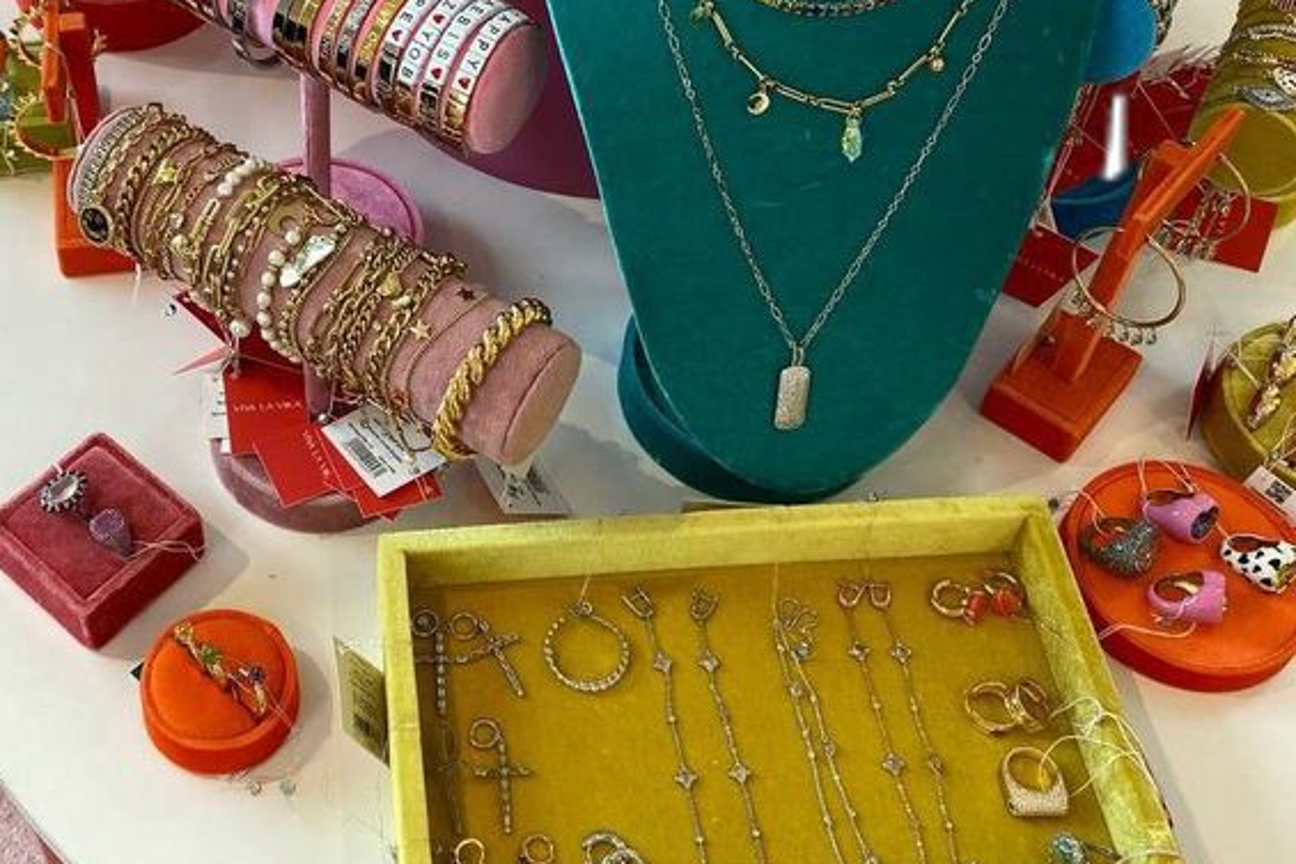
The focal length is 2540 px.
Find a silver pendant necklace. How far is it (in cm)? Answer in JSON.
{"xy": [847, 278], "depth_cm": 92.0}
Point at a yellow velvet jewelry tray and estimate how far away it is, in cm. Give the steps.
Position in the image: (785, 807)
Edges: (393, 752), (1143, 766)
Size in the image = sqrt((1143 - 393)^2 + (766 - 752)^2) = 750 px
True size ≈ 25.4 cm
Distance from the camera = focal length * true size / size in the image = 2540 * 25.4 / 750 = 86.0 cm
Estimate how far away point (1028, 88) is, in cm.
92.2
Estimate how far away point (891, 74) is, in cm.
91.0
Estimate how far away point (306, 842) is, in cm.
87.2
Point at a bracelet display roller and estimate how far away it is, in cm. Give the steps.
Position in the image: (322, 285)
Edges: (83, 147), (556, 418)
Size in the image = sqrt((556 - 83)^2 + (418 - 147)^2) = 545 px
True size ≈ 19.0 cm
Distance from the camera = focal length * true size / size in the image = 2540 * 19.0 / 545 = 88.6 cm
